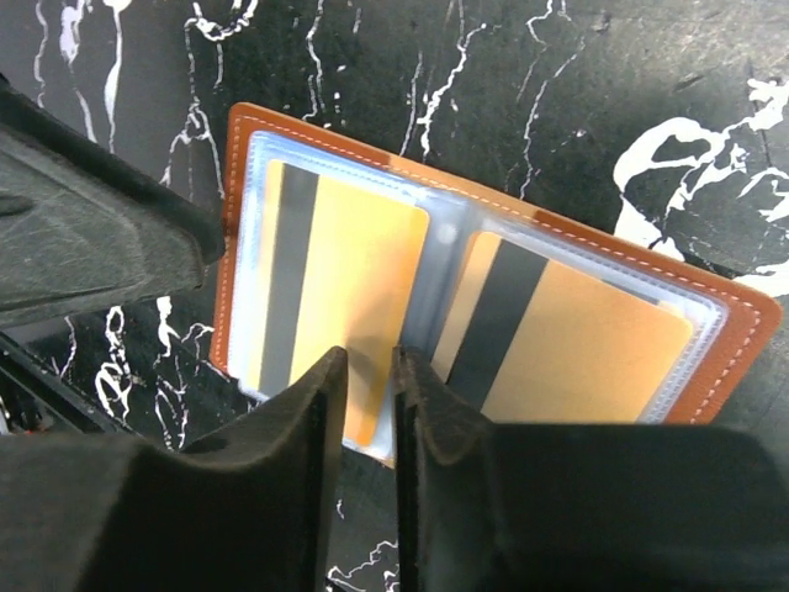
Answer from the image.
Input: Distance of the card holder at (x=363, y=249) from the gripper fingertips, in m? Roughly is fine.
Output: 0.03 m
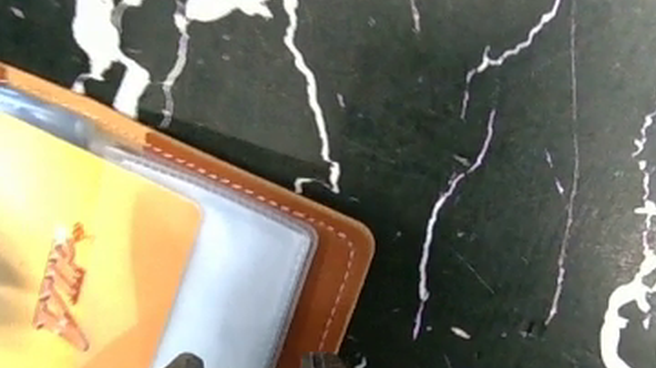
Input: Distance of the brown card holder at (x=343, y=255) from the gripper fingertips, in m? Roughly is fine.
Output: 0.03 m
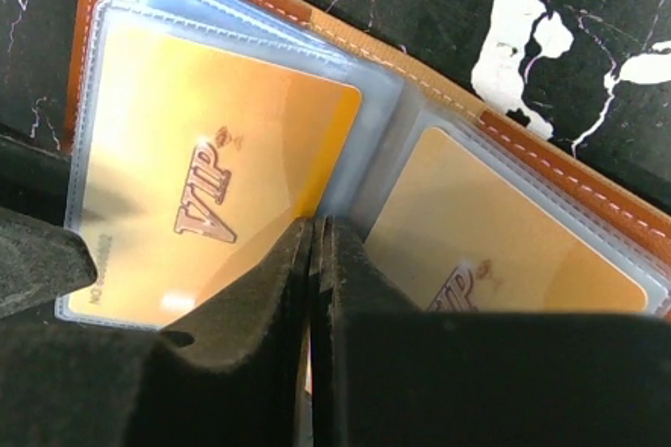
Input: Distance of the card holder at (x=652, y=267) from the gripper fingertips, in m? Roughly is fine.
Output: 0.08 m
